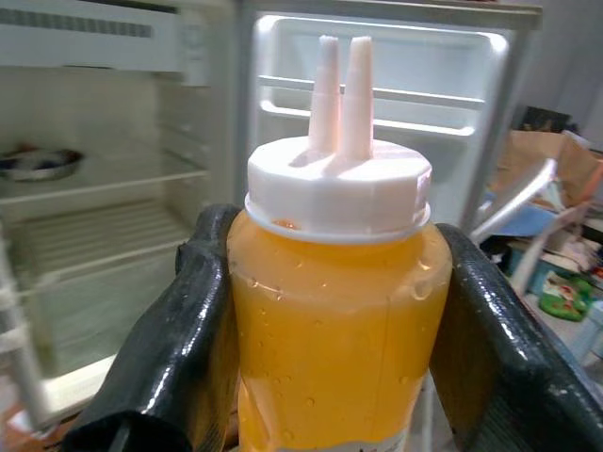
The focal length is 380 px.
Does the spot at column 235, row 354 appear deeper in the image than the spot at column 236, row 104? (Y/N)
N.

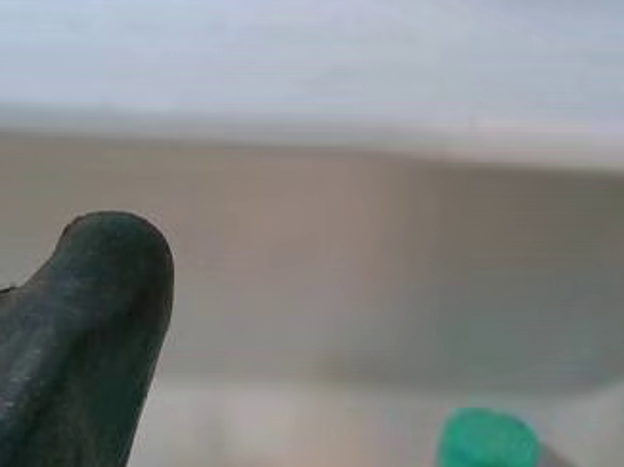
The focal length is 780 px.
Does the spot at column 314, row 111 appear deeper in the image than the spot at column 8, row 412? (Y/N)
Y.

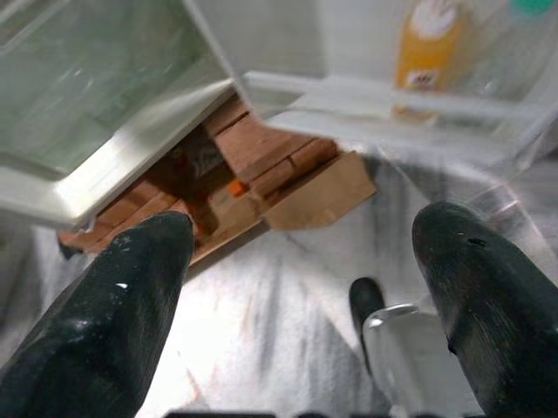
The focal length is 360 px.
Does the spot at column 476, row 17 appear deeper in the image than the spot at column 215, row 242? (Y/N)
N.

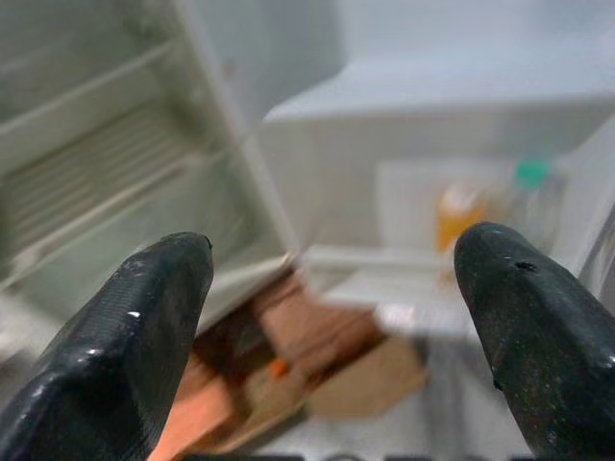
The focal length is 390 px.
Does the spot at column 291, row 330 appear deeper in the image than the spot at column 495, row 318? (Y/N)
Y.

